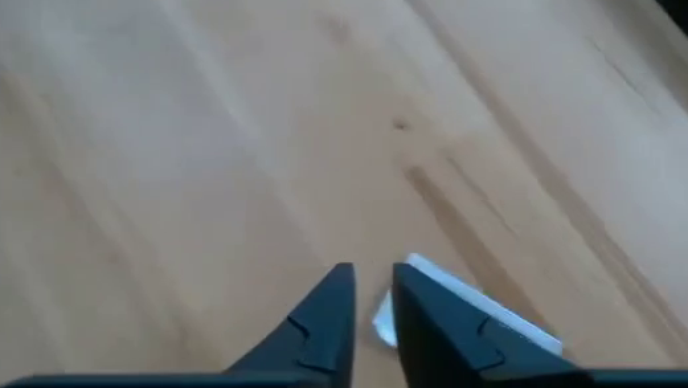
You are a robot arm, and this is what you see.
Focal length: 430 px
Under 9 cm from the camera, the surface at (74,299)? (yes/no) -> no
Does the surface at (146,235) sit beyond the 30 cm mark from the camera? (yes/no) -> no
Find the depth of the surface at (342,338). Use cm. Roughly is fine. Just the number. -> 7
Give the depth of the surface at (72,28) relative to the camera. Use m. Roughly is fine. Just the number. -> 0.17
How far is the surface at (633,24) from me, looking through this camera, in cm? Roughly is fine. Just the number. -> 18
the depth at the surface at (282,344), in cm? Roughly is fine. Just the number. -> 6
